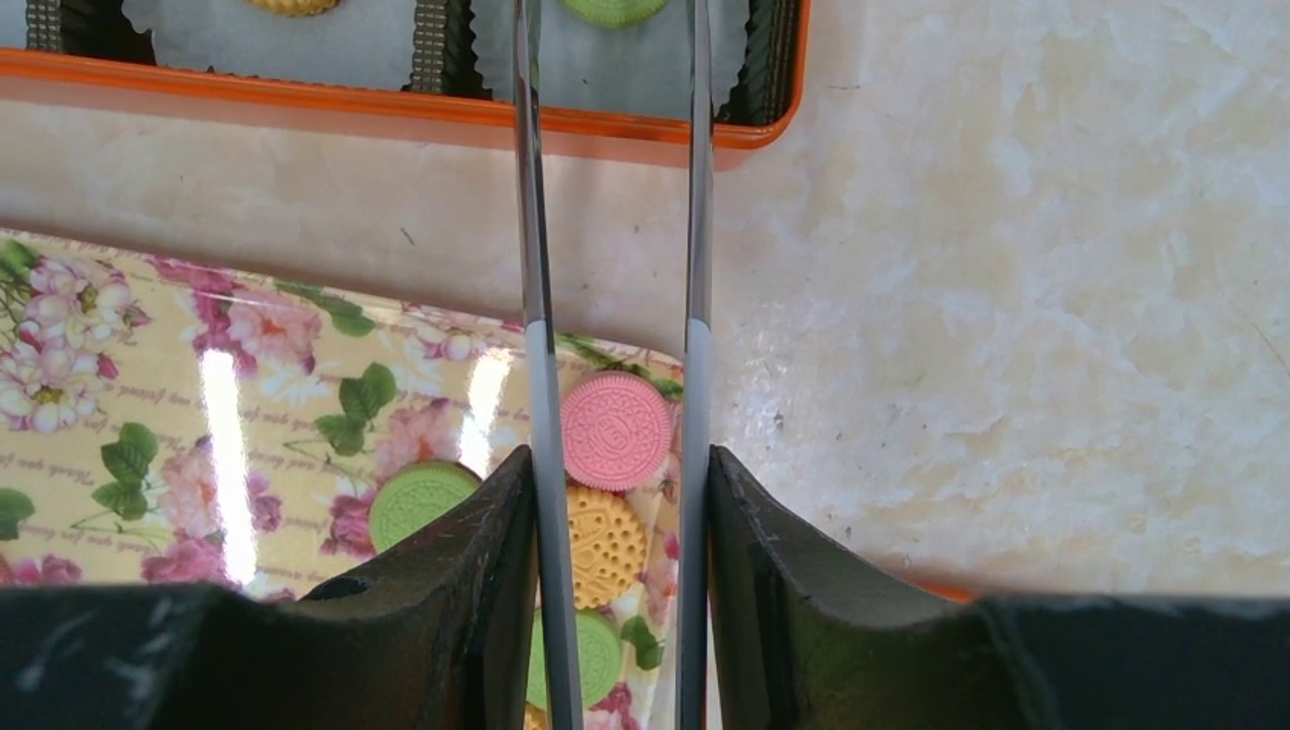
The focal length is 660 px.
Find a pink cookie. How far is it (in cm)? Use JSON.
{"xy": [615, 417], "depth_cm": 24.6}
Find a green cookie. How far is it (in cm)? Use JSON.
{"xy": [432, 485], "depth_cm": 24.2}
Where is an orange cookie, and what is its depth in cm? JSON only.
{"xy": [606, 533], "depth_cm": 24.7}
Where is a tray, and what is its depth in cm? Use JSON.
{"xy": [200, 379], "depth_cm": 23.7}
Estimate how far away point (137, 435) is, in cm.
23.8
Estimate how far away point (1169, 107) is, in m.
0.26
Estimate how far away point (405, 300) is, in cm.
24.3
